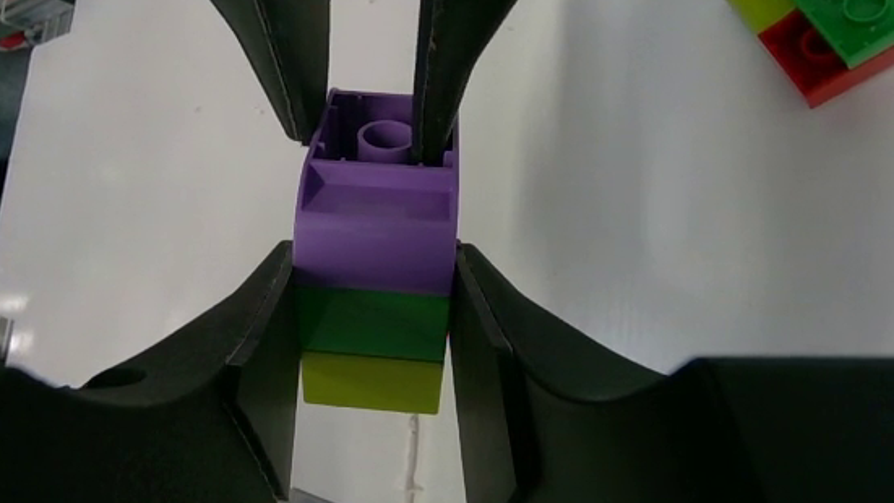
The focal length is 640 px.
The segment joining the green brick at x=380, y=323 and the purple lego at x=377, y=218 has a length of 2.4 cm.
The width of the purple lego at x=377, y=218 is 3.1 cm.
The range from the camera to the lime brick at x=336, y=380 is 14.1 cm.
